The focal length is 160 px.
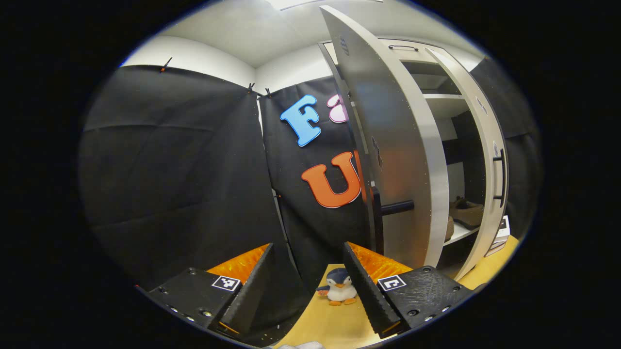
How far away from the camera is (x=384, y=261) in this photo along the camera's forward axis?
9.5cm

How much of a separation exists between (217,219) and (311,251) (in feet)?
2.093

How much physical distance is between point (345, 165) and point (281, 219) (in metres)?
0.542

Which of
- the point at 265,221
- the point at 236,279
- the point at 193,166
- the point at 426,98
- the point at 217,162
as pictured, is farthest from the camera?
the point at 265,221

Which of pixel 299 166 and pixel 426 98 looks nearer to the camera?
pixel 426 98

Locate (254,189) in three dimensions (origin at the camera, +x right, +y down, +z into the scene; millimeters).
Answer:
(-301, 81, 782)

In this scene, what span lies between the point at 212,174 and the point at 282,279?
81.7 centimetres

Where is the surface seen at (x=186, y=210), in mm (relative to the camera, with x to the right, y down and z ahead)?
(-488, 152, 447)

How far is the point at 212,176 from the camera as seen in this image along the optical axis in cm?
58.5

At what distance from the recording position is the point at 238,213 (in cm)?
66.4

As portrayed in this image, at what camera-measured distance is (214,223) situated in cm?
54.3

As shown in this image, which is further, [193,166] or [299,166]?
[299,166]

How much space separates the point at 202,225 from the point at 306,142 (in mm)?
724

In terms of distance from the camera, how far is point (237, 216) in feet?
2.146

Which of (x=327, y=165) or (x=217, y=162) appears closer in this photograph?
(x=217, y=162)

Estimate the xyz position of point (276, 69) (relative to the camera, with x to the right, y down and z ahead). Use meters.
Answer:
(-0.336, -1.184, 1.148)

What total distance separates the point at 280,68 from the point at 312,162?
115.8 cm

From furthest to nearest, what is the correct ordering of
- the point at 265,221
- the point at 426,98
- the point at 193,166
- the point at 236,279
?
the point at 265,221 → the point at 193,166 → the point at 426,98 → the point at 236,279

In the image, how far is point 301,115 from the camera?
2.836 ft

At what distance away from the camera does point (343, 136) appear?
0.821 m

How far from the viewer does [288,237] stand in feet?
3.047

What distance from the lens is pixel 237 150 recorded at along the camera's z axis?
728 mm

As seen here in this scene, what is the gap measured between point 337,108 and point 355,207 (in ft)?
2.150
